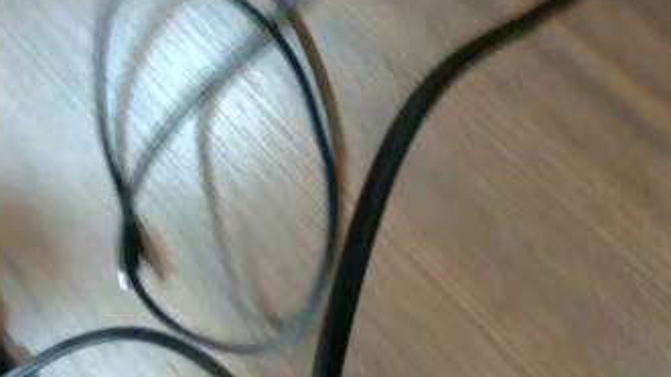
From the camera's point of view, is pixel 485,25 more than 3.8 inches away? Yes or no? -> Yes.
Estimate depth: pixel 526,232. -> The camera is 0.175 meters from pixel 526,232.
